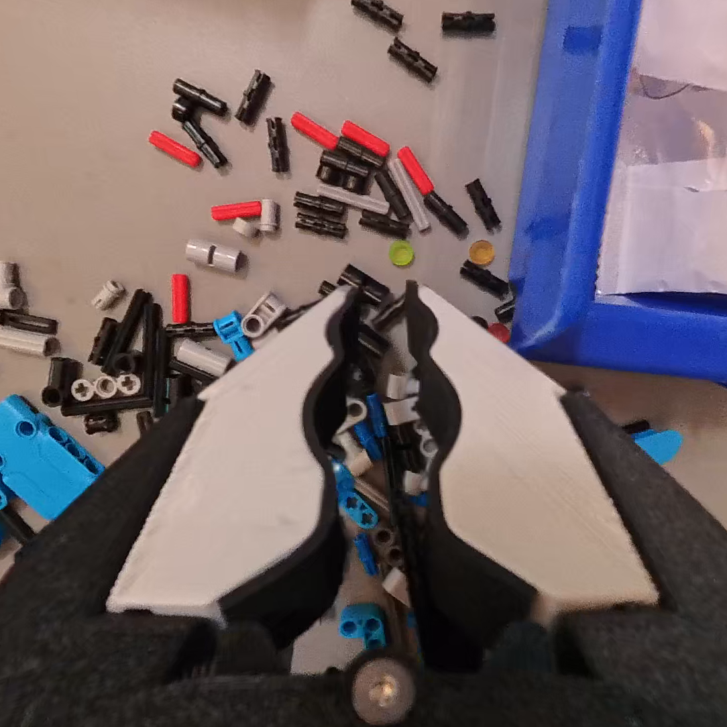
Next: depth of pixel [701, 472] minus depth of pixel [48, 612]. Measure in centimetres. Around 12.0 cm, I think.
Could you work out the distance between pixel [696, 490] and pixel [93, 285]? Measure in centimetres. About 22.0 cm, straight-line.
need distance pixel [556, 227] to pixel [701, 472]
Measure in centimetres. Just about 14.2 cm.
Of pixel [231, 432] and pixel [722, 617], which is a longer way from the camera? Pixel [231, 432] sits farther back.
